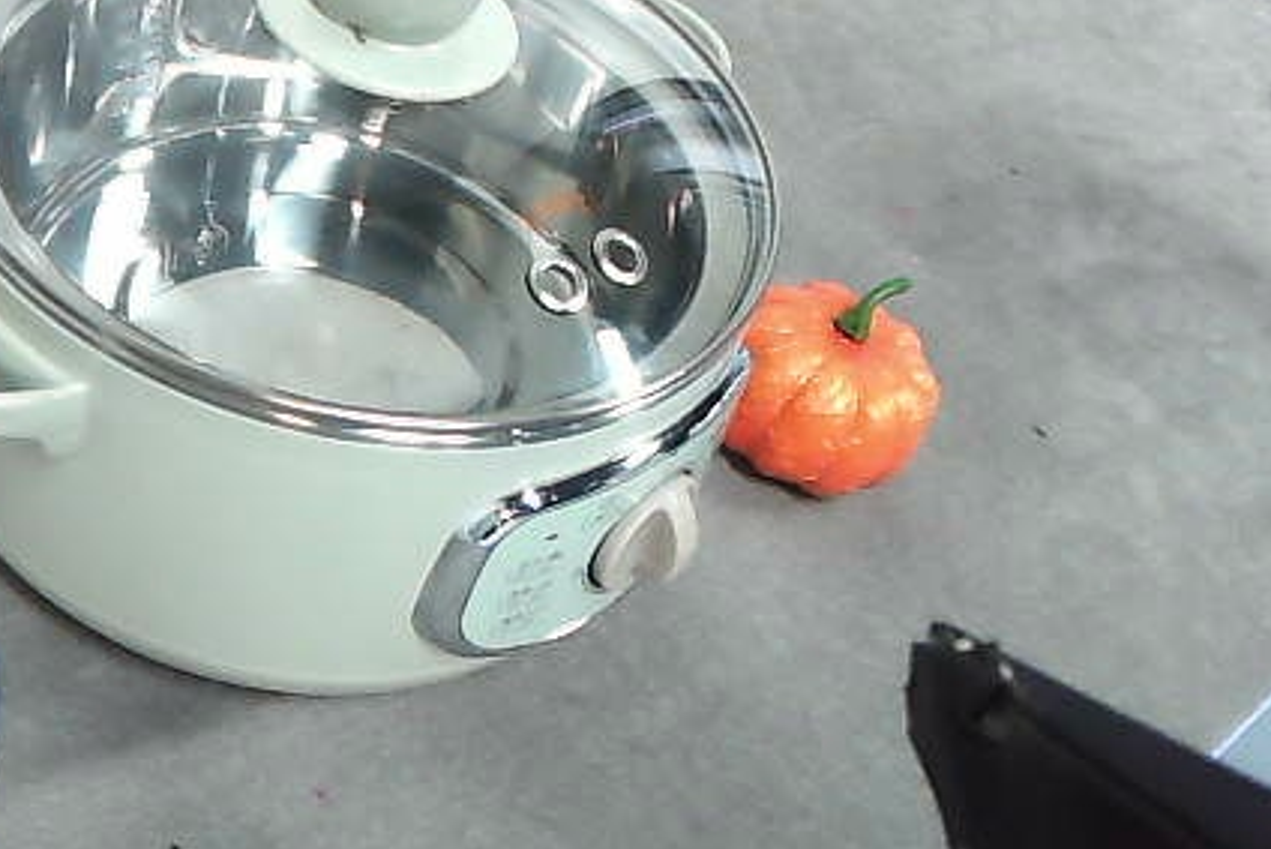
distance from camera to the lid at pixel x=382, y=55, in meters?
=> 0.343
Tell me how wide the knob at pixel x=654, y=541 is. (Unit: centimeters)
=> 3.4
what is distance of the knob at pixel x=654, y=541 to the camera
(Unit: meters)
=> 0.369
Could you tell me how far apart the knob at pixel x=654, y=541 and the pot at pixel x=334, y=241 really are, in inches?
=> 7.8
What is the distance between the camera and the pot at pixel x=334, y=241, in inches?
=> 20.0
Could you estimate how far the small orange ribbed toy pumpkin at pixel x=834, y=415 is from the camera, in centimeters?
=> 48.9
